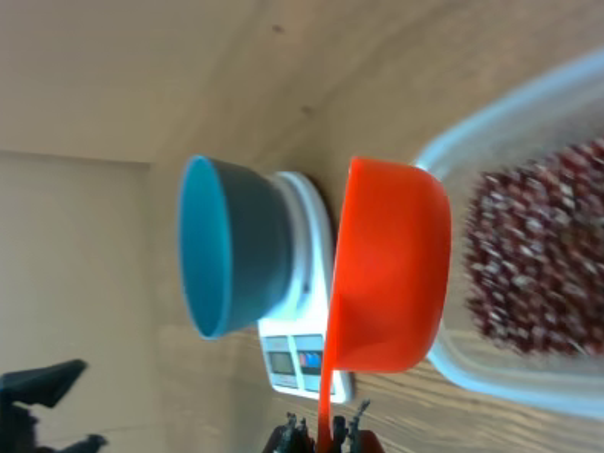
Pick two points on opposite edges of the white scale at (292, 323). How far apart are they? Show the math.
Physical span ≈ 21.9 cm
Opposite edges: (288, 392), (304, 176)
Span in pixels = √((304 - 288)² + (392 - 176)²) = 217 px
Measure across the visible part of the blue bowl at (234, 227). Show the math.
Physical span ≈ 13.7 cm
Opposite edges: (235, 166), (235, 329)
Span in pixels = 329 - 166 = 163 px
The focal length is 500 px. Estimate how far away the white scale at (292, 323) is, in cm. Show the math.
Distance = focal length × physical span / span in pixels = 500 × 21.9 / 217 = 50.5 cm
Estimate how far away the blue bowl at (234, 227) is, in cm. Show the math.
Distance = focal length × physical span / span in pixels = 500 × 13.7 / 163 = 42.0 cm
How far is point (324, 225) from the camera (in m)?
0.436
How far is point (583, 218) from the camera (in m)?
0.207
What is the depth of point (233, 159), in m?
0.669
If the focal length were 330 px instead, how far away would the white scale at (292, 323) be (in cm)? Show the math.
Distance = focal length × physical span / span in pixels = 330 × 21.9 / 217 = 33.3 cm
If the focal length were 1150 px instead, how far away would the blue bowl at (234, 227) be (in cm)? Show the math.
Distance = focal length × physical span / span in pixels = 1150 × 13.7 / 163 = 96.7 cm
